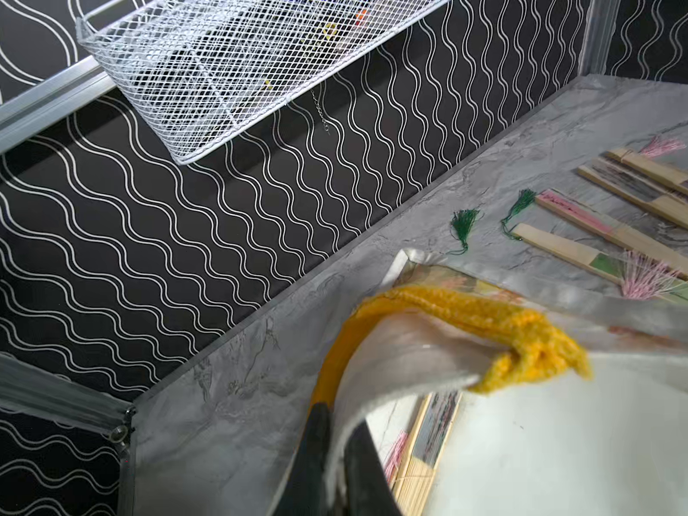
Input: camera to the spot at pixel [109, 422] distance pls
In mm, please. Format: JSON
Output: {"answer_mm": 485}
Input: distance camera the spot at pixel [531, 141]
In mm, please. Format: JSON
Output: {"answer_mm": 541}
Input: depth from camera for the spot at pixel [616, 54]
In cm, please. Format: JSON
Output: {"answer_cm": 57.1}
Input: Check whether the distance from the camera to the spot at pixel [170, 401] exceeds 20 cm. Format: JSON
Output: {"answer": true}
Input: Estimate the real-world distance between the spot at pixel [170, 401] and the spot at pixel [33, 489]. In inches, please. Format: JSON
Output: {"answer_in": 6.4}
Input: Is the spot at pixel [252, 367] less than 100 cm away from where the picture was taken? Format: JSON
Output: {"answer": true}
